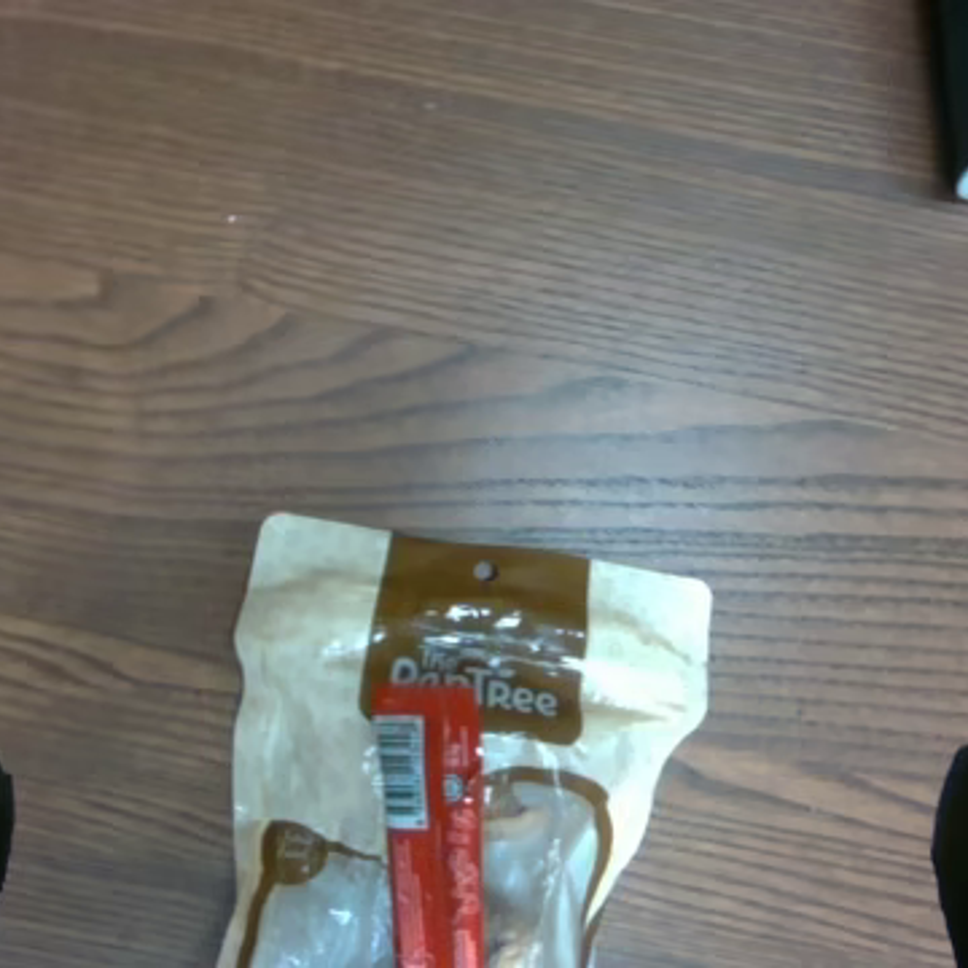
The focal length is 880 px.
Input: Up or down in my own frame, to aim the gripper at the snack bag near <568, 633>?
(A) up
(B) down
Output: (B)
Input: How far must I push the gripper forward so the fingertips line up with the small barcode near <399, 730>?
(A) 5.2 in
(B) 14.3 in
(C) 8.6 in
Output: (A)
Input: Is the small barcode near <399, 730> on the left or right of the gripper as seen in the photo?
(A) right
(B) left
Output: (B)
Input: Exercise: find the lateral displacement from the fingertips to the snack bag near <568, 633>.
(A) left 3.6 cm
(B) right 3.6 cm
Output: (B)
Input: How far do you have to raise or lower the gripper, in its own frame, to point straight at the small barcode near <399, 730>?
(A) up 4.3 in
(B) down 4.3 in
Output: (B)
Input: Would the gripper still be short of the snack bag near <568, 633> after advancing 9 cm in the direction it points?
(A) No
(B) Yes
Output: (B)
